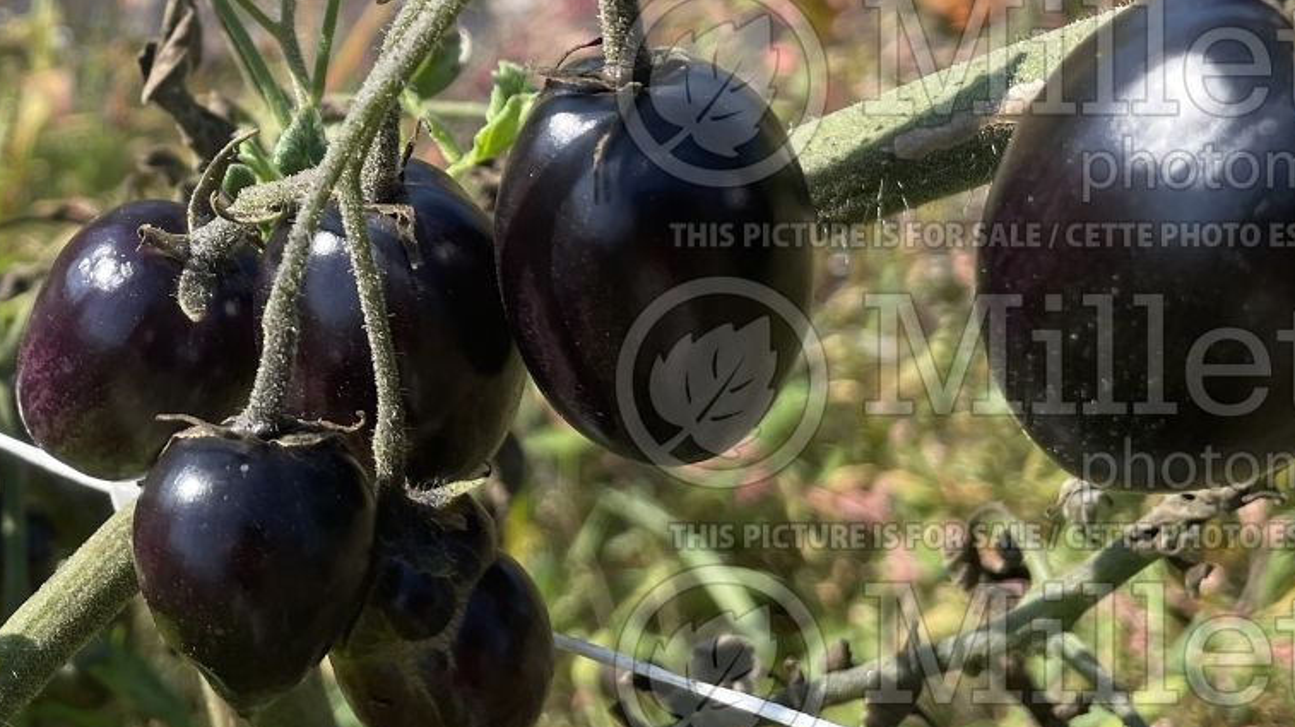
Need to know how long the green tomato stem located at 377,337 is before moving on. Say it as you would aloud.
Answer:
thirty-one millimetres
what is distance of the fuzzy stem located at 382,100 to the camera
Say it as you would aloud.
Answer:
two hundred fifty-eight millimetres
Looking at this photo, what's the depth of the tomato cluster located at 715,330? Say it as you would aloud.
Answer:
two hundred ninety-four millimetres
